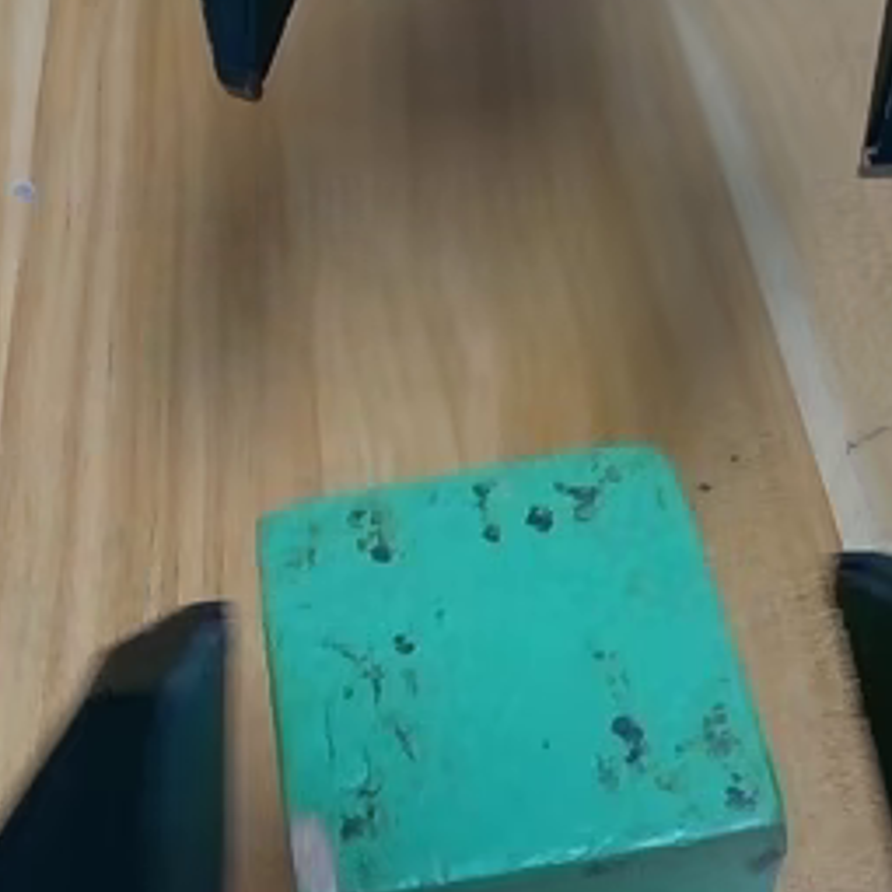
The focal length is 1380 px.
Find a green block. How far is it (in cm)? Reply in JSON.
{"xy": [519, 732], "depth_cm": 11.8}
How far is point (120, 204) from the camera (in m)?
0.278
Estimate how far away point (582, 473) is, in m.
0.133
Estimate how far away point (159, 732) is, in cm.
10.2
